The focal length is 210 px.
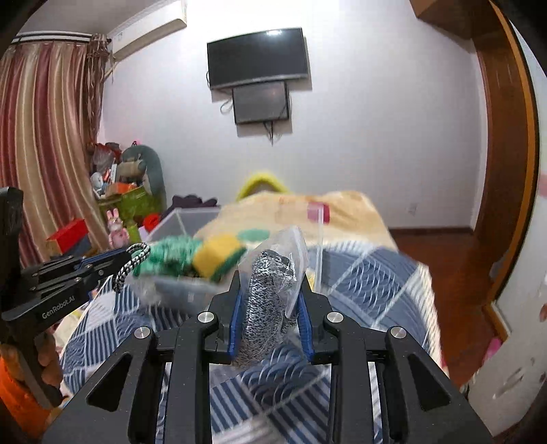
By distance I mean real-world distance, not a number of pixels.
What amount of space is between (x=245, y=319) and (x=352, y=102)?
5.298 ft

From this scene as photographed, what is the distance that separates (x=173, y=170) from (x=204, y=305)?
1.754 meters

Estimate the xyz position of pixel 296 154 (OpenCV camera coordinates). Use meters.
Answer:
(0.213, -0.535, 1.496)

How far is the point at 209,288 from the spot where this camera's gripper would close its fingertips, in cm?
8.7

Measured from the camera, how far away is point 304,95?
1.288 meters

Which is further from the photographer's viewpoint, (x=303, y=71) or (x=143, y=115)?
(x=143, y=115)

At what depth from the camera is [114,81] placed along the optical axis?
1.322 metres

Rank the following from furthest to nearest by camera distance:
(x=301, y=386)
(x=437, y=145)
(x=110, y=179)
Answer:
(x=110, y=179)
(x=437, y=145)
(x=301, y=386)

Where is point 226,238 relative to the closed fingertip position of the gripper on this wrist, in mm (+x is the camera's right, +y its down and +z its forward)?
(-45, -24, 91)

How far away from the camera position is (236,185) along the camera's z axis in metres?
1.674

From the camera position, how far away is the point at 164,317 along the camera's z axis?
24.8 centimetres

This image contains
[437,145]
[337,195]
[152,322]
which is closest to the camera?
[152,322]

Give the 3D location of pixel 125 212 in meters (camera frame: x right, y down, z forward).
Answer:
(-1.104, -0.109, 1.386)

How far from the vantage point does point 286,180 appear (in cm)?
159.8

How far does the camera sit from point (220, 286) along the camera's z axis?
19.4cm

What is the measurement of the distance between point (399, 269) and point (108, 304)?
1.534 ft

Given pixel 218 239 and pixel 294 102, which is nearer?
pixel 218 239

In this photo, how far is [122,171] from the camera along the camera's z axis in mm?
1527

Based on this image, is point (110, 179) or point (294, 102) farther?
point (110, 179)

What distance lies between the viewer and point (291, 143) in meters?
1.467

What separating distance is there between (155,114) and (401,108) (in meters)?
2.018

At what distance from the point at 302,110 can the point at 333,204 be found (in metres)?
0.926

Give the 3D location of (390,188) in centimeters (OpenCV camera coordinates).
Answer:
(98.6, -31.2, 147.8)

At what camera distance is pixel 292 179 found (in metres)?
1.588

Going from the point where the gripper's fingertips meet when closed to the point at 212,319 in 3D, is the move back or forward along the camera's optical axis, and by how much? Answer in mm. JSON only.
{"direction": "back", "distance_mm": 55}

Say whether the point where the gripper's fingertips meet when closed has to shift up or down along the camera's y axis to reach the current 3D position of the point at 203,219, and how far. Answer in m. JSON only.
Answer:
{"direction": "up", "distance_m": 0.050}

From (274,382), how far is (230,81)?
1.647m
